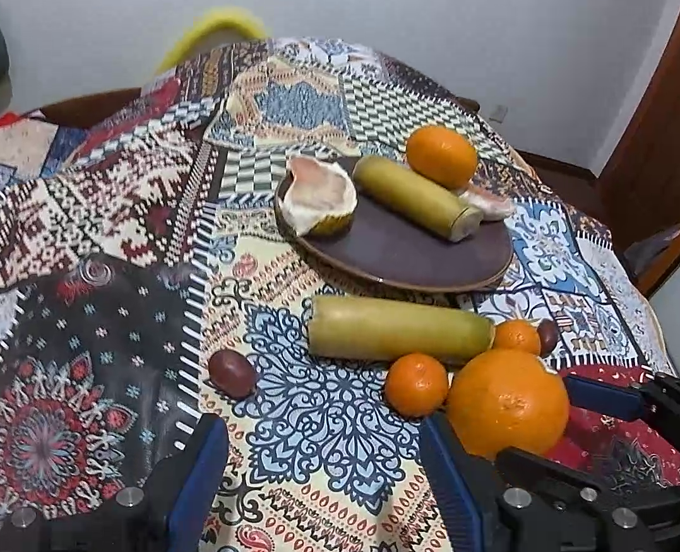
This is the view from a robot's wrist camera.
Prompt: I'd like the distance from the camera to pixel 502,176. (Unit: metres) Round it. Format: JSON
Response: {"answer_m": 0.48}

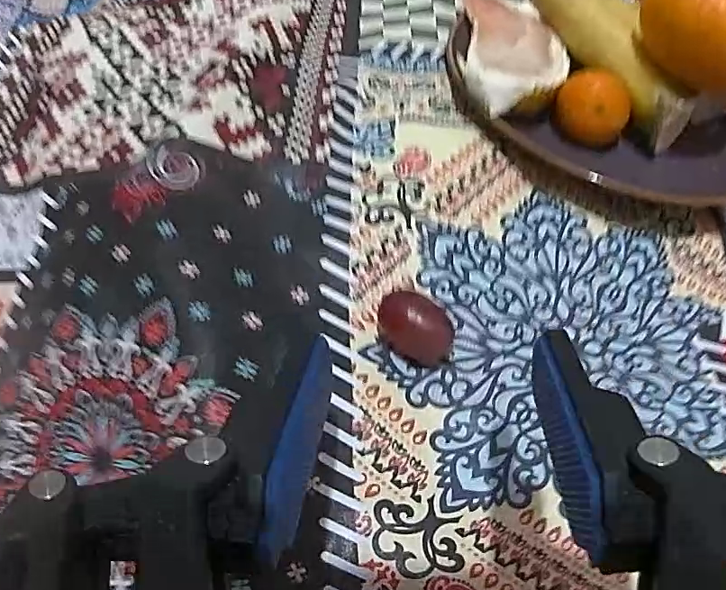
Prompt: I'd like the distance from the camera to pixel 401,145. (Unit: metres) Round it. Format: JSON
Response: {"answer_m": 0.23}

